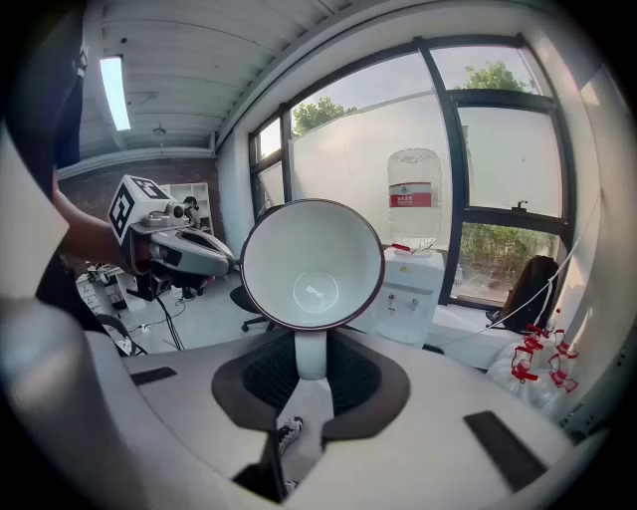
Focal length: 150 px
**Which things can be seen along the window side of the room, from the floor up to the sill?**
Water dispenser, water bottle, dark backpack, items with red handles

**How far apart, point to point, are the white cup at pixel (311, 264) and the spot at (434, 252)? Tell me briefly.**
About 82.8 cm apart.

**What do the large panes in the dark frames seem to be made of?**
Glass

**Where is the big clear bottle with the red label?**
It is on top of the white water dispenser.

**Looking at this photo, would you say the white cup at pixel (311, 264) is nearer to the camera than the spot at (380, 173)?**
yes

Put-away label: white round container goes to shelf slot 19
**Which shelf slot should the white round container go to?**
Slot 19

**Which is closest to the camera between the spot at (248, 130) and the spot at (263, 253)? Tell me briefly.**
The spot at (263, 253), by the look of it.

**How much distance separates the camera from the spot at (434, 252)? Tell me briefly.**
About 66.7 cm.

